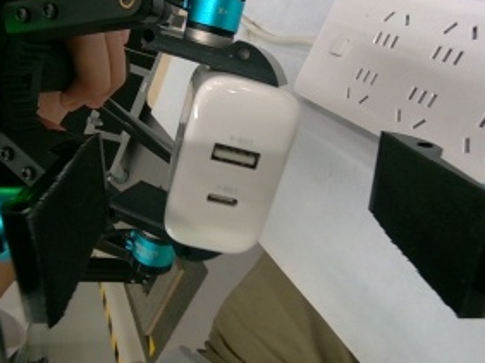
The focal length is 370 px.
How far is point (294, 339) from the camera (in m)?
0.43
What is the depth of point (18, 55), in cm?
12.6
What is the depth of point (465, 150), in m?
0.19
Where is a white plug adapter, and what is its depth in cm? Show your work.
Location: (236, 131)
Endpoints: (206, 248), (250, 80)
Apparent span = sqrt((250 - 206)**2 + (248 - 80)**2) = 174 px
Physical span ~ 4.6 cm
Distance from the camera = focal length * physical span / apparent span = 370 * 4.6 / 174 = 9.8 cm
